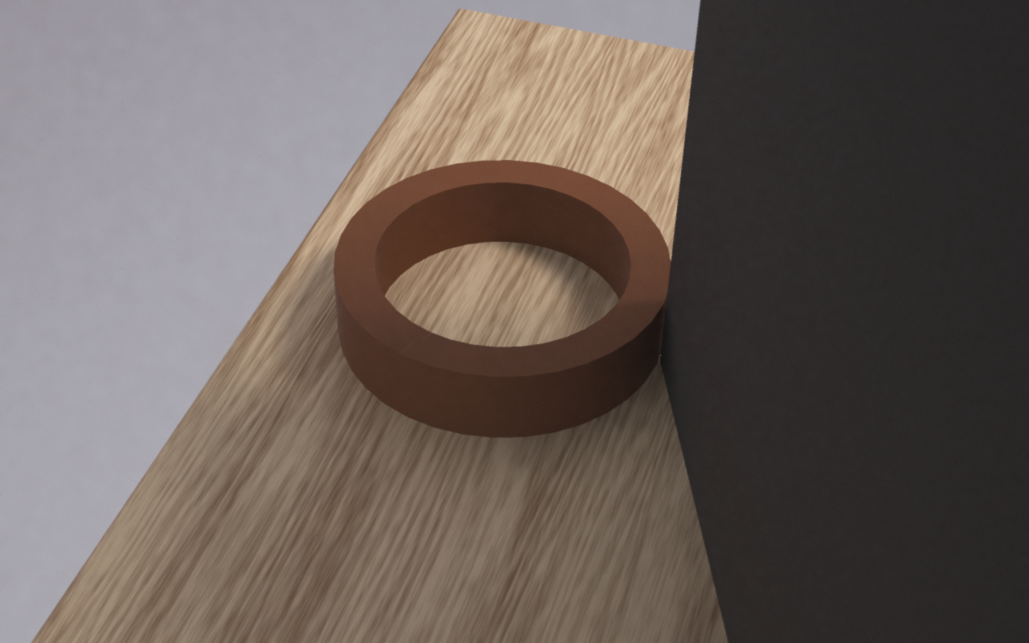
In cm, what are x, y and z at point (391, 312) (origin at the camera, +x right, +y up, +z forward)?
(-3.5, 0.3, 44.2)

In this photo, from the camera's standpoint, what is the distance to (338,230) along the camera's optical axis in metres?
0.508

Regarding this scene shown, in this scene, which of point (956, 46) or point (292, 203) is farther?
point (292, 203)

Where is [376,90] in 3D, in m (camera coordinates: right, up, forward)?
(-0.179, 0.300, 2.020)

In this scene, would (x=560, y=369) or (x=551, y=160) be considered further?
(x=551, y=160)

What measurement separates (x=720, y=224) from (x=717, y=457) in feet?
0.197

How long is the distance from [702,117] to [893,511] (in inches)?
6.17

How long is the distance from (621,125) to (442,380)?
0.164 metres

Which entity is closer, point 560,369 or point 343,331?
point 560,369

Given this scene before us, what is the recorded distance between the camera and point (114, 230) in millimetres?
1795

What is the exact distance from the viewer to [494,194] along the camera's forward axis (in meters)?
0.492

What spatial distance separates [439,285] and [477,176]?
3.7 centimetres

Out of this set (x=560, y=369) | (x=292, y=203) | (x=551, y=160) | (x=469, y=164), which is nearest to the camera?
(x=560, y=369)

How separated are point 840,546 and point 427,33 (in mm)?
1898

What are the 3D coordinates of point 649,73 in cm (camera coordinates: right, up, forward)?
(5.0, 9.3, 58.1)

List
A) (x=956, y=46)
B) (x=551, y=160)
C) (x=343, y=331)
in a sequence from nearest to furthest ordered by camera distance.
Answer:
(x=956, y=46) → (x=343, y=331) → (x=551, y=160)

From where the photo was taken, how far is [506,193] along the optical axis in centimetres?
49.2

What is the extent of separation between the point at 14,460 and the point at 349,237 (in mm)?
1158

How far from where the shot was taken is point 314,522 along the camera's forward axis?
0.415 meters

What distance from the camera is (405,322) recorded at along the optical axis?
43.9 cm

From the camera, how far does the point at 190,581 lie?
1.311 feet

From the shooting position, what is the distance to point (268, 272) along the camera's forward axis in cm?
174.5

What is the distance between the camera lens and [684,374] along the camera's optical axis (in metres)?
0.428
